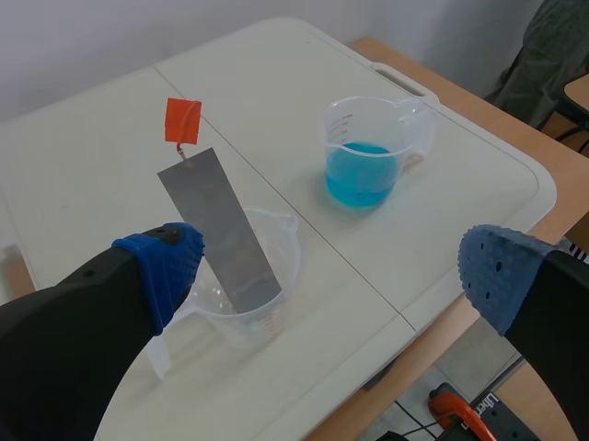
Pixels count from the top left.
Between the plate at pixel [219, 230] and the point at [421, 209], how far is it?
Somewhere around 221 mm.

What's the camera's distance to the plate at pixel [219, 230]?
Somewhere near 281 mm.

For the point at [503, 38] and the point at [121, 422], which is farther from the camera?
It's the point at [503, 38].

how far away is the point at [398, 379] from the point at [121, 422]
Close to 349 mm.

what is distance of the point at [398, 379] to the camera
About 486 mm from the camera.

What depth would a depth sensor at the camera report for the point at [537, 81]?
1219 mm from the camera.

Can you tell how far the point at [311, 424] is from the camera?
About 272 mm from the camera.

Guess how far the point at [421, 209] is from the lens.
Approximately 387 mm.

